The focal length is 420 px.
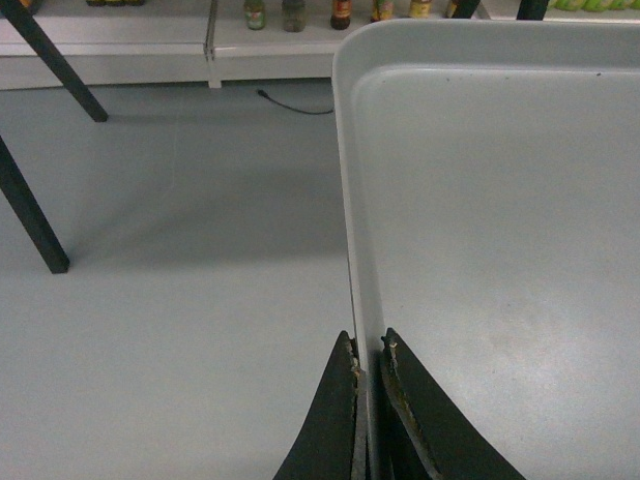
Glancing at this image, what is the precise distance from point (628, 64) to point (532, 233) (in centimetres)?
11.4

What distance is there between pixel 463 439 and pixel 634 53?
19.6cm

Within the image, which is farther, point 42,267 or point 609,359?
point 42,267

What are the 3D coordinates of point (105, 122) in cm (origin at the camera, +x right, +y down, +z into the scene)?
(-68.4, -37.5, 134.6)

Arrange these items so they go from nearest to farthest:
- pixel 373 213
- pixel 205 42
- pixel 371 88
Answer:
pixel 373 213 < pixel 371 88 < pixel 205 42

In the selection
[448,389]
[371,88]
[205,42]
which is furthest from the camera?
[205,42]

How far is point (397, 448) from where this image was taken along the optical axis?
0.08 m

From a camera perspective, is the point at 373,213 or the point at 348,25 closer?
the point at 373,213

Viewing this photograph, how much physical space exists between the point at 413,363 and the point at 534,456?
0.132 ft

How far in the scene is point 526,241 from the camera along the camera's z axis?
12.6cm

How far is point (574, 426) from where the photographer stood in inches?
3.74

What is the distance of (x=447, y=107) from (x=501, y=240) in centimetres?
6.5

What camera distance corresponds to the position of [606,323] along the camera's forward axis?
4.36 inches

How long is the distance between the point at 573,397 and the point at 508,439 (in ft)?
0.07

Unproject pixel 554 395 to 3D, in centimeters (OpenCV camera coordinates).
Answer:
(5.7, 3.8, 9.9)

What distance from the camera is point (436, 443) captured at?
64 millimetres

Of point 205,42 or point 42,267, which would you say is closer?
point 42,267

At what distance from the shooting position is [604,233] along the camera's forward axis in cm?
12.9

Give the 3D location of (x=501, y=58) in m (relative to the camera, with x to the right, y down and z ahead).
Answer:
(0.077, -0.077, 0.176)

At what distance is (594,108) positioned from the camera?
0.17 metres

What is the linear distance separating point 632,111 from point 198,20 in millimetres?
1482

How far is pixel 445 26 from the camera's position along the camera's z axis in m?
0.17

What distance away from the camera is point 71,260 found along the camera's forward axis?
1063 millimetres
